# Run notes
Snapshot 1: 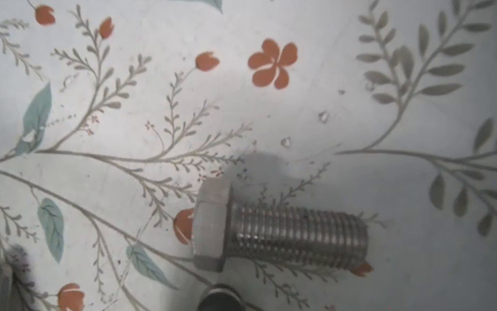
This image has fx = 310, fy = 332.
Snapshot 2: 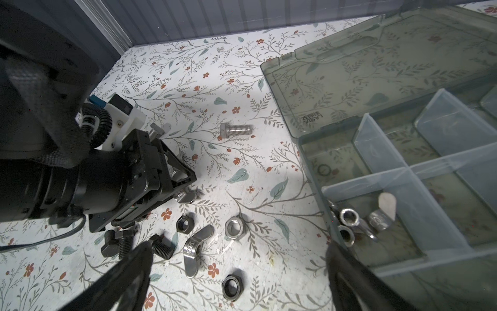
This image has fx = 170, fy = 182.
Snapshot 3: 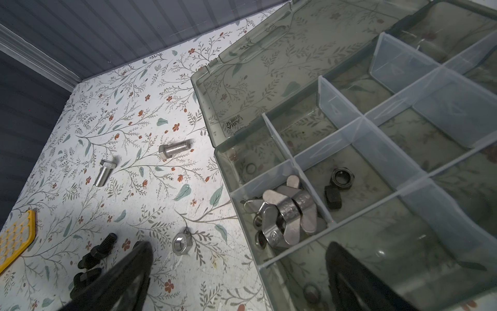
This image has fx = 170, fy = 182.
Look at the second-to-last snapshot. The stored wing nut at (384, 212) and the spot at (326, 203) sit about 2.4in from each other.
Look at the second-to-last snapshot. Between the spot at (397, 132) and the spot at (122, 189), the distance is 12.7in.
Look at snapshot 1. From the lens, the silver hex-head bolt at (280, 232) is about 3.5in away.
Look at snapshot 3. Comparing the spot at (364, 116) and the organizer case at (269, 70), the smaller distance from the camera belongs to the spot at (364, 116).
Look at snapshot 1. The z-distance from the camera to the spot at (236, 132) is 4.3in.
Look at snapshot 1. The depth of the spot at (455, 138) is 4.0in.
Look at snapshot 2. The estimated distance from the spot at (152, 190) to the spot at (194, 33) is 21.2in.
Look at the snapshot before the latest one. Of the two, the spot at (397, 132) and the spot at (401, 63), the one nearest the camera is the spot at (397, 132).
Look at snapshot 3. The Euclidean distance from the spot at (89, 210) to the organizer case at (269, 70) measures 16.7in.
